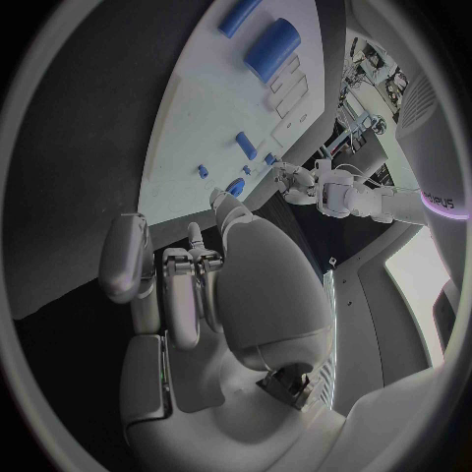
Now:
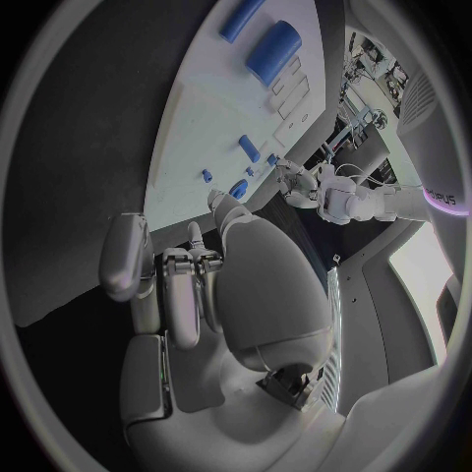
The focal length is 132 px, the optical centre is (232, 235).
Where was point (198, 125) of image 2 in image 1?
[194, 119]
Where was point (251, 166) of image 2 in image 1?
[248, 165]
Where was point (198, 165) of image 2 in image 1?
[194, 161]
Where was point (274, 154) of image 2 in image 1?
[272, 154]
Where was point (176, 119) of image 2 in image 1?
[172, 112]
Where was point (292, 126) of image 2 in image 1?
[290, 126]
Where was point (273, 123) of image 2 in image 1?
[271, 121]
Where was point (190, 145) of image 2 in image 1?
[186, 139]
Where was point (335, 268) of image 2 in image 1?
[331, 271]
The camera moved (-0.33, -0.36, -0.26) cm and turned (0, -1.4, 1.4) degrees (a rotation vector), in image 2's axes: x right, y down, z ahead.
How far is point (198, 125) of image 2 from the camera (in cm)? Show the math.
Same point in image 1: (194, 119)
Lens distortion: too large to triangulate
Estimated depth ≈ 12.1 cm
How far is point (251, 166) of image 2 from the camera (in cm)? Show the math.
Same point in image 1: (248, 165)
Lens distortion: too large to triangulate
Estimated depth ≈ 30.6 cm
